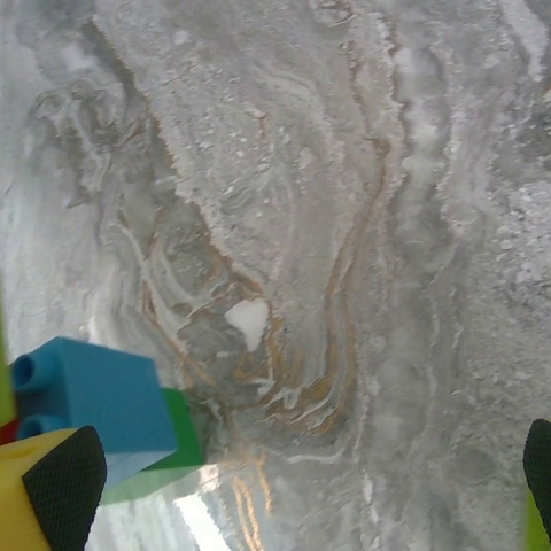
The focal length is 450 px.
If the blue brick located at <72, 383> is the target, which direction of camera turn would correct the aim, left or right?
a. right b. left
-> b.
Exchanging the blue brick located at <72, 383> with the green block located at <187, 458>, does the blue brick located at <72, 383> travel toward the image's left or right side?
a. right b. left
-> a.
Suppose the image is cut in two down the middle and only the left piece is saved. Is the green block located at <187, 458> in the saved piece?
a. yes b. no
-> a.
